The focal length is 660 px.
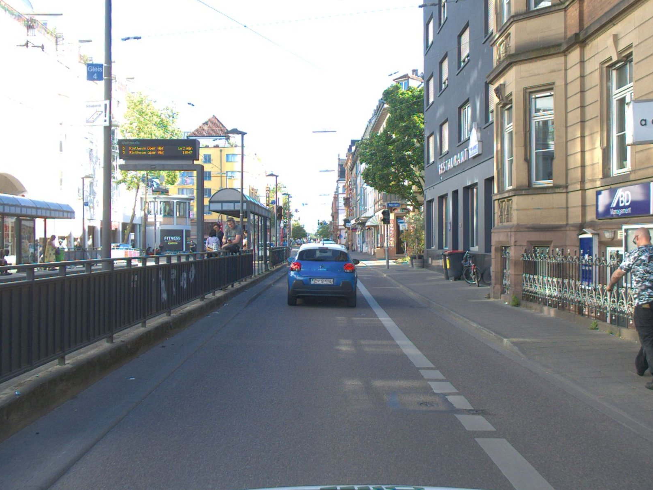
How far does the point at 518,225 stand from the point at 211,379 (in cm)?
985

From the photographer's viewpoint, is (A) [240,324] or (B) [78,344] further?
(A) [240,324]

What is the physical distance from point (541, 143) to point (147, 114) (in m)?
45.3

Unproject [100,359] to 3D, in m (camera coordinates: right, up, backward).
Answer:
(-2.40, -1.16, -7.05)

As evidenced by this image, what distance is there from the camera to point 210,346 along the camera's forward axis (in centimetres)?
971

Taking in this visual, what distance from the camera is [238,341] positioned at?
10172 millimetres

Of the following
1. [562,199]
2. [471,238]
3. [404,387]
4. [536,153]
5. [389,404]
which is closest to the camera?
[389,404]

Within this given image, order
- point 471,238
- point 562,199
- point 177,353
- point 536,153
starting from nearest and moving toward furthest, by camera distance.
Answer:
point 177,353
point 562,199
point 536,153
point 471,238

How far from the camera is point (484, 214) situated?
2190 centimetres

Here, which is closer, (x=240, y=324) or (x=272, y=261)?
(x=240, y=324)

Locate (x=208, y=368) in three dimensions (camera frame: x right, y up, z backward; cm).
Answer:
(-144, -144, -809)

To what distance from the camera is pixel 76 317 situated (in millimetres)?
6629

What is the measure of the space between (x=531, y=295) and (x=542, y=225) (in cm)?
152

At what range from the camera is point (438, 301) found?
53.5 feet

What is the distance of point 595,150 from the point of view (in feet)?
44.0

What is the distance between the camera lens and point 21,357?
540 centimetres

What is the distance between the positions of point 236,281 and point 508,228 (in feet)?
25.1

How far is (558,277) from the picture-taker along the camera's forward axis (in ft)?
42.9

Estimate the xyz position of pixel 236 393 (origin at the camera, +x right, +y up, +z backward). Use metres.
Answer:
(-0.94, -1.50, -6.99)

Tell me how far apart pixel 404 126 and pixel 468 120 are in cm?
1834

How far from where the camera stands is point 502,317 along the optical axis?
13.0m

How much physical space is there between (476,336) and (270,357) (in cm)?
426

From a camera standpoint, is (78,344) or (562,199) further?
(562,199)
